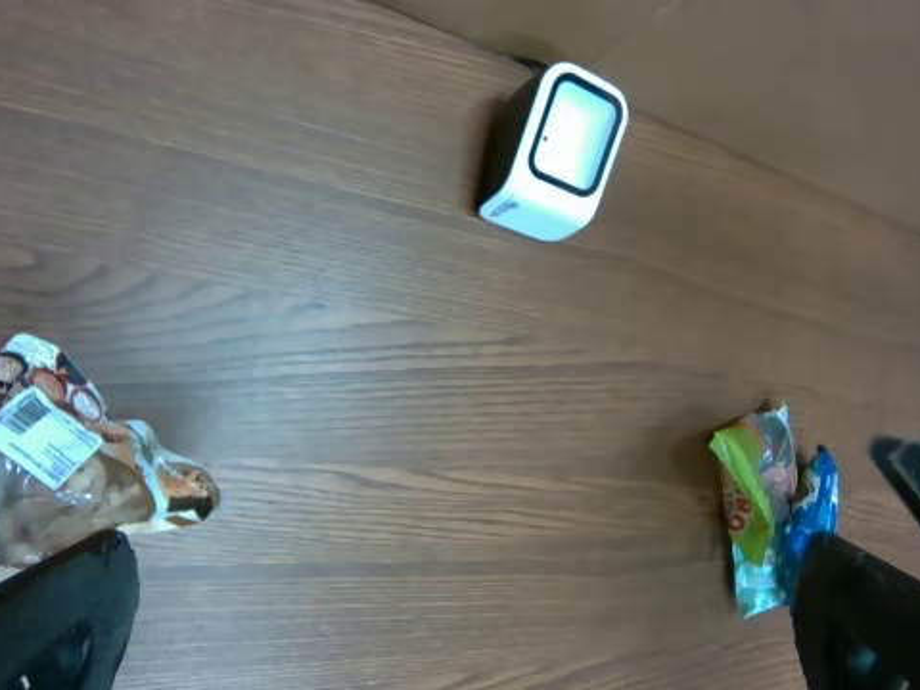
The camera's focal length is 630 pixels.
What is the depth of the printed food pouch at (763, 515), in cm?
66.0
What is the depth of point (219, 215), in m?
0.441
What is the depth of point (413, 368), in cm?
50.5
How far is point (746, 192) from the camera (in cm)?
72.2
